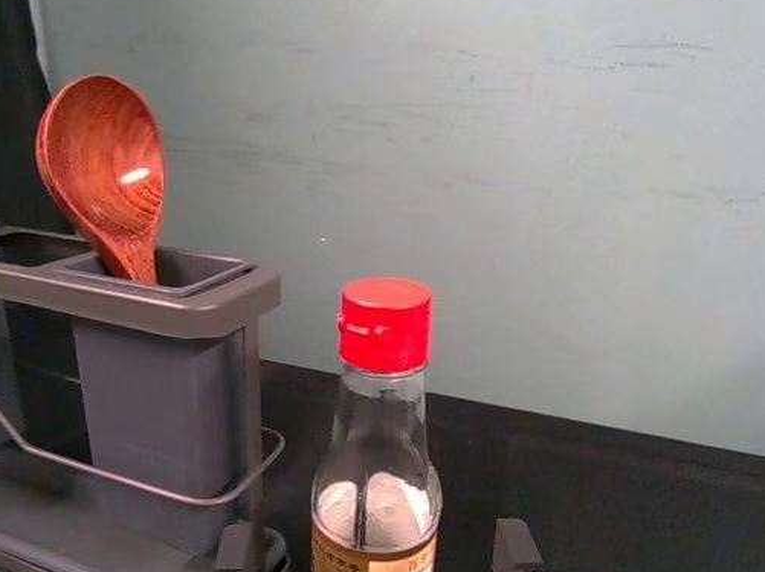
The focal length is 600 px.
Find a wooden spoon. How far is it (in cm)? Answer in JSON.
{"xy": [104, 165], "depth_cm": 26.0}
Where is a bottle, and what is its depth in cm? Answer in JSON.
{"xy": [374, 487], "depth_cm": 19.9}
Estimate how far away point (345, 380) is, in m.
0.198
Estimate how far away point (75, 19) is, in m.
0.857
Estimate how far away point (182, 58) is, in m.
0.818
